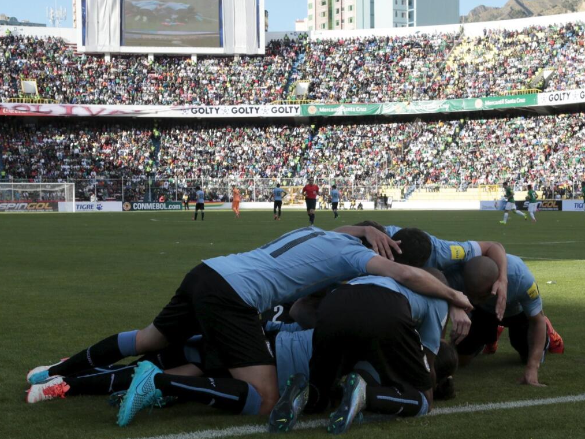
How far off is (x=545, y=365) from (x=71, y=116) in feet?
207

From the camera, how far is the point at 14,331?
8527mm

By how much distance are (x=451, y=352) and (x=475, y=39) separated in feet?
224

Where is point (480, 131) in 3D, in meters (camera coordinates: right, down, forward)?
(14.35, -6.71, 63.89)

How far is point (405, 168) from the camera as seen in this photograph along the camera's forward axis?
209ft

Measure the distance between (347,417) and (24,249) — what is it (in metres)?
16.8

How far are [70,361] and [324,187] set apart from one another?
56.0 m

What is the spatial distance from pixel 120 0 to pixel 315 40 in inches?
671

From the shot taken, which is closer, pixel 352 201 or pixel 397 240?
pixel 397 240

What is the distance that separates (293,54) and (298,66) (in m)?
1.59

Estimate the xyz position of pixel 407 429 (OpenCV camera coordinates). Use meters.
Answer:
(0.67, 1.22, 4.89)

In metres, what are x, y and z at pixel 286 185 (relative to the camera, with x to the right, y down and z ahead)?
(-0.47, -2.51, 62.90)

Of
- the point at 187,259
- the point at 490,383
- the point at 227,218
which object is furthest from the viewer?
the point at 227,218

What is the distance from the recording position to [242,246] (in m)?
20.8

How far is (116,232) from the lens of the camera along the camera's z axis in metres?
28.6

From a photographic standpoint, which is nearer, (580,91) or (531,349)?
(531,349)

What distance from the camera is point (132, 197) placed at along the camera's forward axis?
60.4 m

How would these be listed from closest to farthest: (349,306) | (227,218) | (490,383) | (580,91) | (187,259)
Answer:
(349,306) < (490,383) < (187,259) < (227,218) < (580,91)

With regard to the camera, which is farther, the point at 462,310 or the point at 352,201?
the point at 352,201

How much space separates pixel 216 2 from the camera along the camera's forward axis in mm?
73225

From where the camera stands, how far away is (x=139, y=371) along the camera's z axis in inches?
204

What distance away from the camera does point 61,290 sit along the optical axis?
11946mm

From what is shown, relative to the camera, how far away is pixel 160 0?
7235 centimetres
